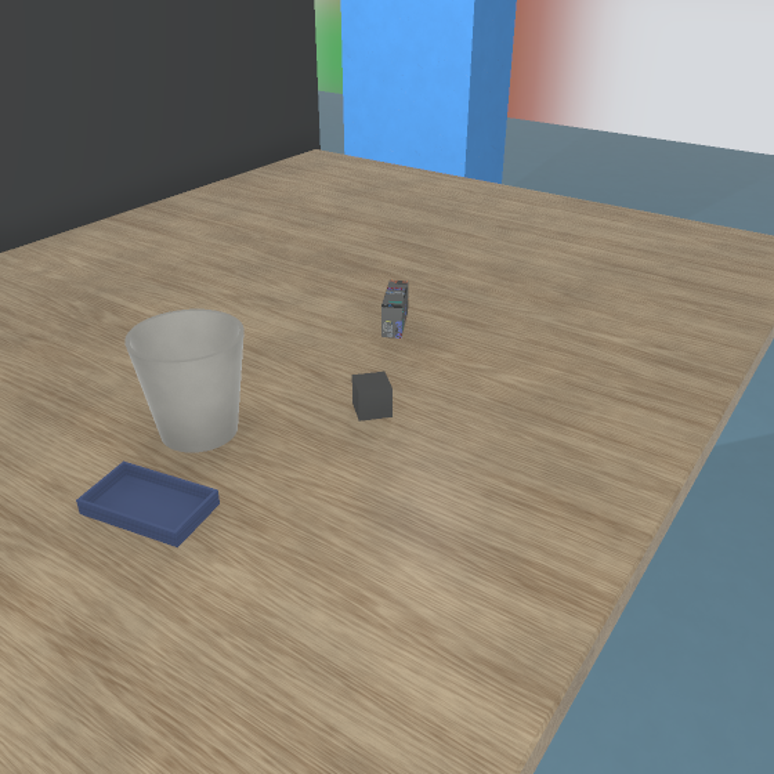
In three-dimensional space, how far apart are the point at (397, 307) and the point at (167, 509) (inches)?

10.8

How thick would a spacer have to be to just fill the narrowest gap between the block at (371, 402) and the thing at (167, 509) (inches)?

5.0

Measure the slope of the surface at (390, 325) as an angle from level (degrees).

90

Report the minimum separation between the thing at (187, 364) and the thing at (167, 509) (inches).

1.3

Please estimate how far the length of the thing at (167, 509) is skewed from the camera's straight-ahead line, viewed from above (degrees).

67

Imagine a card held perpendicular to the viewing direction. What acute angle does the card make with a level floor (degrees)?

59

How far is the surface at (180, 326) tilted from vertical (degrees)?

9

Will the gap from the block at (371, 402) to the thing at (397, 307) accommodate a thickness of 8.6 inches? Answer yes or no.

No.

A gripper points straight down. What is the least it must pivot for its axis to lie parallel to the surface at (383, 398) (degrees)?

0

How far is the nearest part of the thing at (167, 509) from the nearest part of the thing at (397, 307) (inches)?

9.8

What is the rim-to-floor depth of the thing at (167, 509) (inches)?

0.4

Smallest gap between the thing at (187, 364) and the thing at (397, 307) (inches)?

6.4

